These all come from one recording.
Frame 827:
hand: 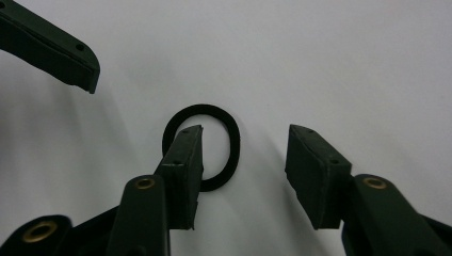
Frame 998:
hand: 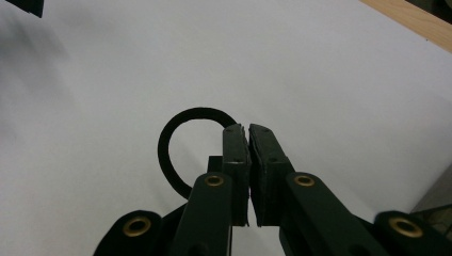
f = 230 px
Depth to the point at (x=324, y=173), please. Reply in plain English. The point at (x=324, y=173) sits 7.0 in from the camera.
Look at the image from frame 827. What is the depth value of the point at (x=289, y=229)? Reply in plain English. The range from the camera to the point at (x=289, y=229) is 4.1 in.
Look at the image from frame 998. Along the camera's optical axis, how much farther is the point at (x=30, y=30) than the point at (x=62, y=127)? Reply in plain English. Depth-wise, the point at (x=30, y=30) exceeds the point at (x=62, y=127) by 2.2 in.
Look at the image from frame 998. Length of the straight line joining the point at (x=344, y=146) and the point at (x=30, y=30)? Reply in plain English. The point at (x=344, y=146) and the point at (x=30, y=30) are 13.2 in apart.
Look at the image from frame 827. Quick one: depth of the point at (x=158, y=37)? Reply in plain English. The point at (x=158, y=37) lies at roughly 6.6 in from the camera.
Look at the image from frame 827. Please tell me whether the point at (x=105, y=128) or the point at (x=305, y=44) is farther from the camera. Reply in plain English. When the point at (x=105, y=128) and the point at (x=305, y=44) are compared by camera distance, the farther is the point at (x=305, y=44).
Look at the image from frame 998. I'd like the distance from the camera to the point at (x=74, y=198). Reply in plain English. The picture puts the point at (x=74, y=198) at a depth of 6.4 in.
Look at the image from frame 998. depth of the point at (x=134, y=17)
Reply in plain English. The point at (x=134, y=17) has a depth from the camera of 10.4 in.
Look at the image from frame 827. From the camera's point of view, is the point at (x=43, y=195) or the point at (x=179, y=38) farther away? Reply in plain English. Between the point at (x=179, y=38) and the point at (x=43, y=195), the greater distance from the camera belongs to the point at (x=179, y=38).
